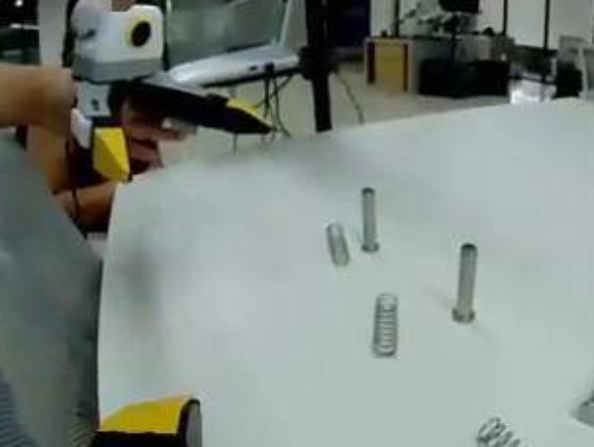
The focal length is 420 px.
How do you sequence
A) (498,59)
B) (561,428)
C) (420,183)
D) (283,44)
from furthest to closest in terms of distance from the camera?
(498,59) > (283,44) > (420,183) > (561,428)

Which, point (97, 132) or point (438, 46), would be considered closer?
point (97, 132)

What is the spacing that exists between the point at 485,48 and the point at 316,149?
5366 millimetres

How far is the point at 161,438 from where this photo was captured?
9.2 centimetres

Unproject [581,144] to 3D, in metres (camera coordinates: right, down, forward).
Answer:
(0.495, -0.146, 0.601)

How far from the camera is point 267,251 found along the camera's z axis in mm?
397

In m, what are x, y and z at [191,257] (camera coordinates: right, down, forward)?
(-0.106, 0.033, 0.404)

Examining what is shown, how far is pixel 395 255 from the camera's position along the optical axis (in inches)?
14.16

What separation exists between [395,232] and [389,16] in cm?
616.5

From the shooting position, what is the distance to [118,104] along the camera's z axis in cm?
33.1

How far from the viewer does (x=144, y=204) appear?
555mm

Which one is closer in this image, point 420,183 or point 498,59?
point 420,183

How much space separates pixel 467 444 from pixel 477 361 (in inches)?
2.52

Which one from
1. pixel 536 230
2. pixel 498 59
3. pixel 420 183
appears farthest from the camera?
pixel 498 59

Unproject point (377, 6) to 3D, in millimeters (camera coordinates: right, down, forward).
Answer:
(1059, -3283, 5605)

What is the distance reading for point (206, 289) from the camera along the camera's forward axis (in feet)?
1.154

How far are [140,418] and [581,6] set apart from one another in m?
6.337

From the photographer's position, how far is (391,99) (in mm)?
4824

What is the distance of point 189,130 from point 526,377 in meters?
0.342

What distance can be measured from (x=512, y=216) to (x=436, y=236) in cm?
9.5

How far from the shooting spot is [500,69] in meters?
4.746

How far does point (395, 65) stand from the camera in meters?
5.108

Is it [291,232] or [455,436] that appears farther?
[291,232]
